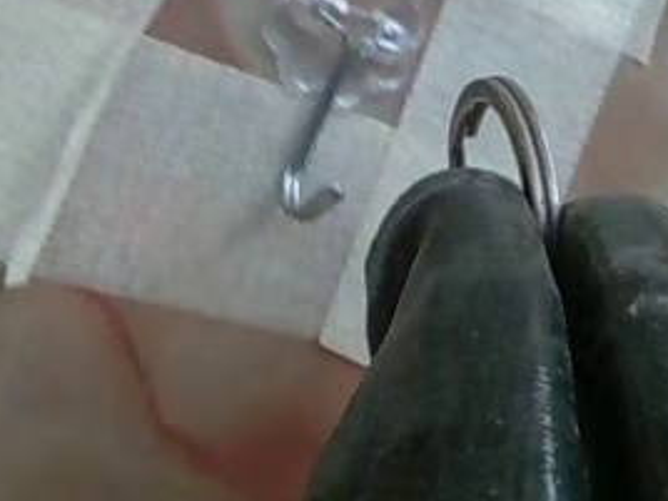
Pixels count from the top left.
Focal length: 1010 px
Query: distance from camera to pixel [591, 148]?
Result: 16.1 cm
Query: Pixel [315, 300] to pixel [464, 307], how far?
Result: 8.6 cm
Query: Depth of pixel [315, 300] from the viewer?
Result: 15.3 cm
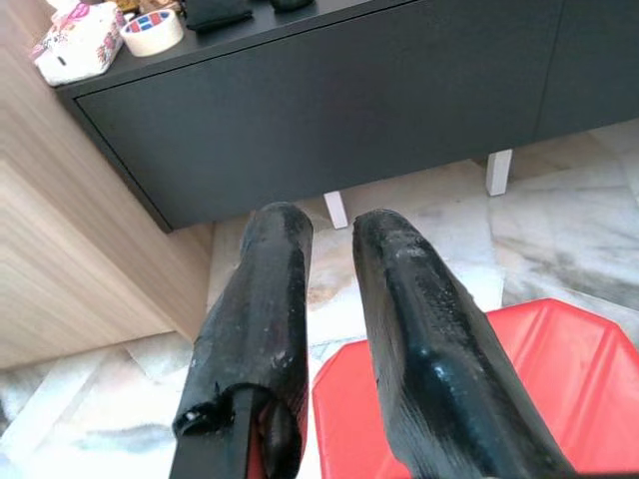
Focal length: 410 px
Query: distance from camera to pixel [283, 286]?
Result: 6.4 cm
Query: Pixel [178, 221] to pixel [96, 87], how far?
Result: 31.0 cm
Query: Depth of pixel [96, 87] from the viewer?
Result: 63.8 cm
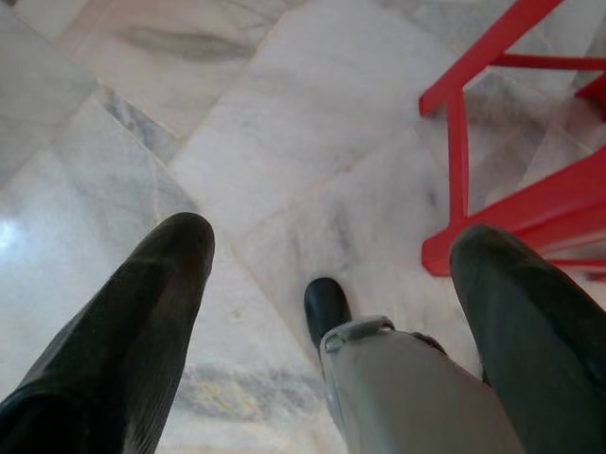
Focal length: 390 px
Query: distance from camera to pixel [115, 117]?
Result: 68.5 cm
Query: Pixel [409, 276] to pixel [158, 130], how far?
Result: 50.5 cm
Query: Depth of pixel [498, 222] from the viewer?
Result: 45.1 cm
